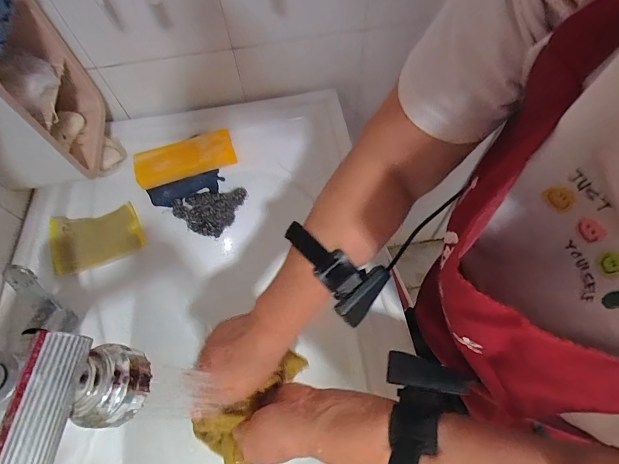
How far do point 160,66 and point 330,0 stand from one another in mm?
264

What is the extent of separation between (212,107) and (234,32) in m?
0.131

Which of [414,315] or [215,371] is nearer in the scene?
[215,371]

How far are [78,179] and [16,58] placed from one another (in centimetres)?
14.7

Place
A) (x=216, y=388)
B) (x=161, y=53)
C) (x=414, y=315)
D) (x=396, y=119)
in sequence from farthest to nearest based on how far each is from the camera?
(x=414, y=315), (x=161, y=53), (x=216, y=388), (x=396, y=119)

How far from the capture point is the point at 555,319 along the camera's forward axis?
19.6 centimetres

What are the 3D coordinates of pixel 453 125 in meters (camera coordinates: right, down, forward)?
(0.104, -0.077, 0.253)

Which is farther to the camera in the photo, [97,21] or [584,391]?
[97,21]

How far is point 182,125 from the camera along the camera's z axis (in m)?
0.575

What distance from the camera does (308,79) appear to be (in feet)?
1.914

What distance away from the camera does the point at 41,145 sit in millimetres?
400

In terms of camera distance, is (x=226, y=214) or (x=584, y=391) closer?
(x=584, y=391)

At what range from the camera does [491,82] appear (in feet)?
0.715

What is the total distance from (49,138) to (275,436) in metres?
0.400

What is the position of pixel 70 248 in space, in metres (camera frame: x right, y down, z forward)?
(-0.323, 0.023, 0.474)

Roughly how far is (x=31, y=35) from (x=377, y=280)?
19.81 inches

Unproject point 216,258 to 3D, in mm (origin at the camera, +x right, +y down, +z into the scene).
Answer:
(-157, 45, 596)

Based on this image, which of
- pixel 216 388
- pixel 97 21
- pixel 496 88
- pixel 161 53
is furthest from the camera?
pixel 161 53

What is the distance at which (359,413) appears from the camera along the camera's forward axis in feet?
0.948

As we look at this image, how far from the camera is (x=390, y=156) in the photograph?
303 mm

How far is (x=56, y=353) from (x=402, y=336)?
14.65 inches

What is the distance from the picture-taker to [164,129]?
582 mm

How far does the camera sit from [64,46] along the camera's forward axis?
46.0cm
